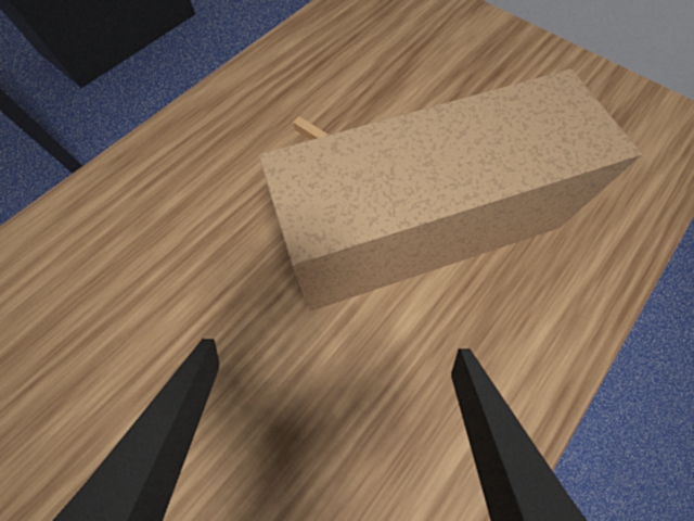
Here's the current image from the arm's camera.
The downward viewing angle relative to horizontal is 67°.
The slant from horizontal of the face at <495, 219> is 90°.
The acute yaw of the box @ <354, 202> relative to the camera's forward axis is 72°.
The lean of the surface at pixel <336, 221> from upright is 90°.
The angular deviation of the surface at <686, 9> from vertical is 0°.
